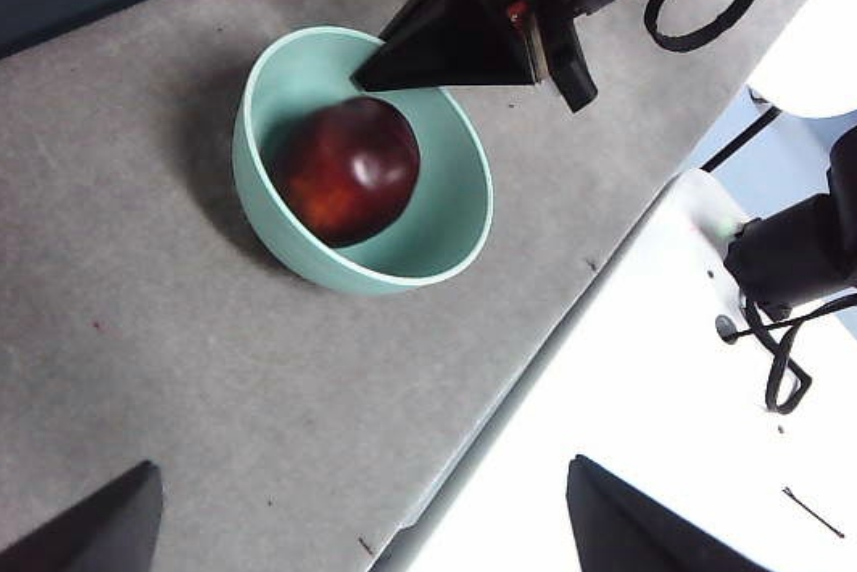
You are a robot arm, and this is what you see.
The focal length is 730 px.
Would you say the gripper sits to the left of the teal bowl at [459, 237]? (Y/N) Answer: Y
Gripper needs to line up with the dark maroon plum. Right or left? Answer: left
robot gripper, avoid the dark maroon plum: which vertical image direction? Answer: down
